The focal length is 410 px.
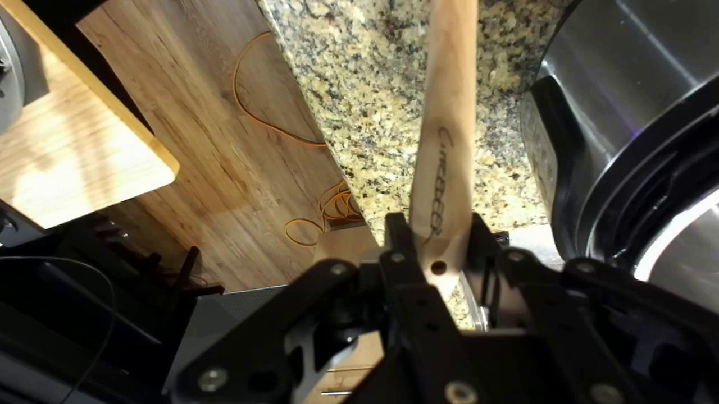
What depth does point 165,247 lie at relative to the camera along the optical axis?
2.139 m

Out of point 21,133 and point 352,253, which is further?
point 352,253

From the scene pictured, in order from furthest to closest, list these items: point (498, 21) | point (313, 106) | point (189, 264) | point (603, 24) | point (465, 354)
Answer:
point (189, 264)
point (313, 106)
point (498, 21)
point (603, 24)
point (465, 354)

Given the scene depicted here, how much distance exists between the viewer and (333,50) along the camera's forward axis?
0.372 metres

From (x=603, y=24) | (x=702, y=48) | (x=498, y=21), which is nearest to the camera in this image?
(x=702, y=48)

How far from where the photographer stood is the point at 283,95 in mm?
1424

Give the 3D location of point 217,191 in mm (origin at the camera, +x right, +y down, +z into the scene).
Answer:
(-634, -52, 1799)

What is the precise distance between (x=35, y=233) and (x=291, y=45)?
43.5cm

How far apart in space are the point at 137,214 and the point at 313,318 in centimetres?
214.8

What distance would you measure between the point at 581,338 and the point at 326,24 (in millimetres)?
335

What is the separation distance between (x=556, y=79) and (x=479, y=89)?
10.2 cm

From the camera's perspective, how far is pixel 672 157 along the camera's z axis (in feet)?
0.641

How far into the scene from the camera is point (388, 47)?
1.203ft

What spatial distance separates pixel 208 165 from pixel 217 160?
0.203ft

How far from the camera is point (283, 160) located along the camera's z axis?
1641 millimetres

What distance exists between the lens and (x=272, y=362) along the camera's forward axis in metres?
0.086

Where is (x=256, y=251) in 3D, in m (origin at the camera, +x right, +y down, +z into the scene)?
(-0.536, 0.249, 2.100)

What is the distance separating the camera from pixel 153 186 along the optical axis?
46.5 cm

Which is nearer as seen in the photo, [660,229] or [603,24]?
[660,229]

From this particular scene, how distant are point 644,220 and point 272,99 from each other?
1.361 metres

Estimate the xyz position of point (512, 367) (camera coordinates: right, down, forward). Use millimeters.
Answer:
(31, 34, 86)

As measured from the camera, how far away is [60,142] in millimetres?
427

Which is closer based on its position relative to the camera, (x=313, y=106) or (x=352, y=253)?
(x=313, y=106)
